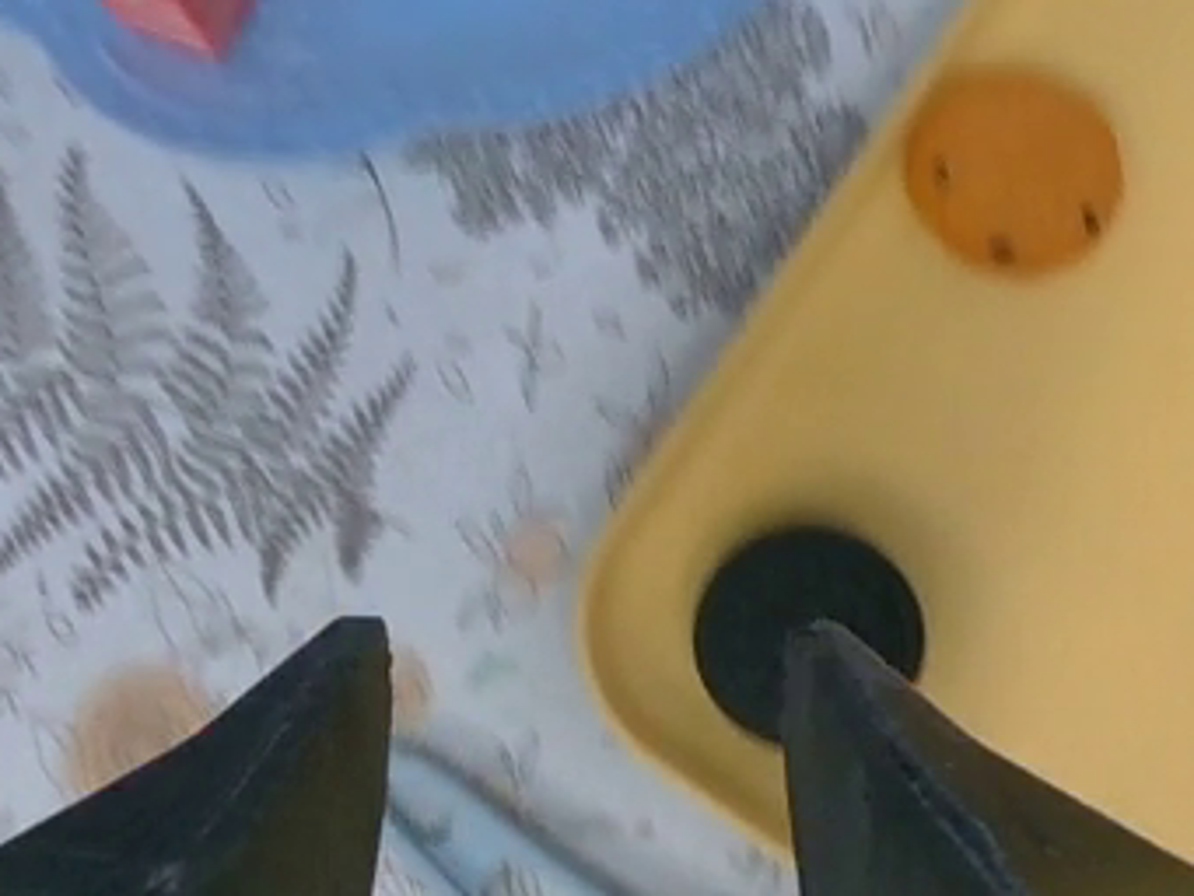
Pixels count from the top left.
Is the orange cookie too wide for the jaws at an opening of 30 mm? Reply YES or NO.
YES
With the gripper camera fixed, should the orange cookie be shifted right or left to centre it horizontally?
left
